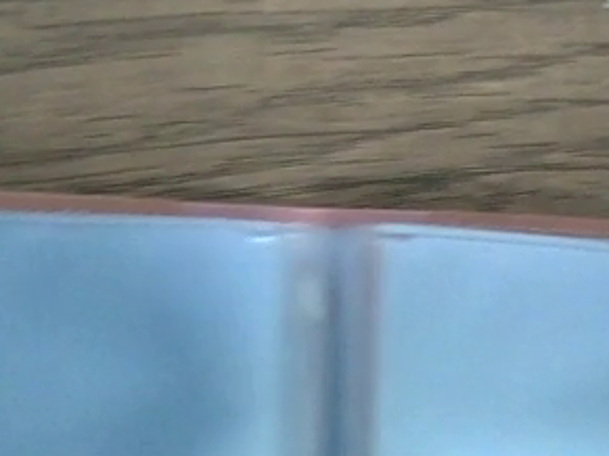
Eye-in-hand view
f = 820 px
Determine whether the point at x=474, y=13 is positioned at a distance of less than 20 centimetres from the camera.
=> Yes
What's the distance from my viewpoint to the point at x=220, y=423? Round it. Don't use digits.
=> Thirteen centimetres
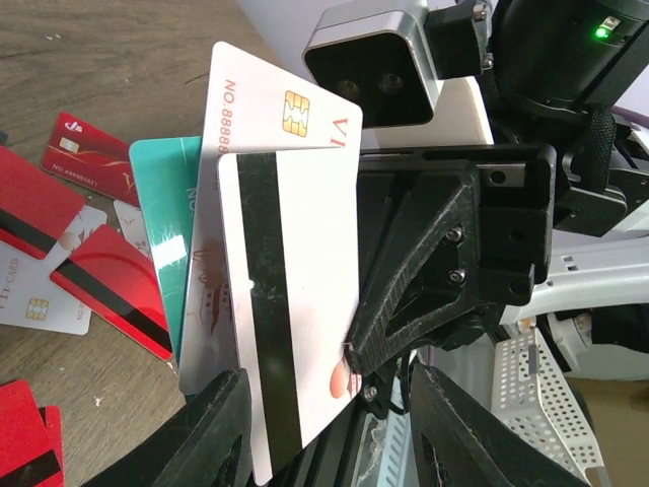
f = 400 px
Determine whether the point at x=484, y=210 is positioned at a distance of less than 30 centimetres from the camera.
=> Yes
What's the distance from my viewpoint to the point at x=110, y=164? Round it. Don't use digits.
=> Twenty-eight centimetres
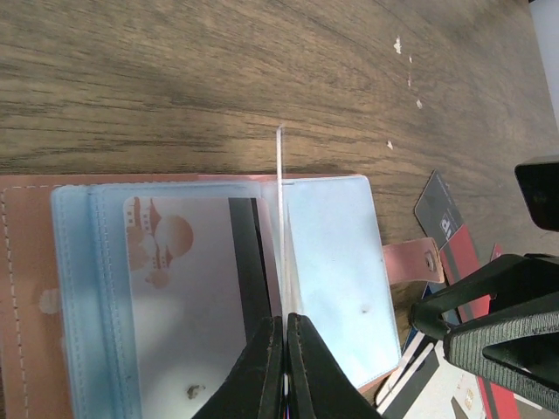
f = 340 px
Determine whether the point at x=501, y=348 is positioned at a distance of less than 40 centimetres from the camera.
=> Yes
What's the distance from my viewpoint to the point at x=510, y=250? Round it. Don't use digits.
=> Thirty-three centimetres
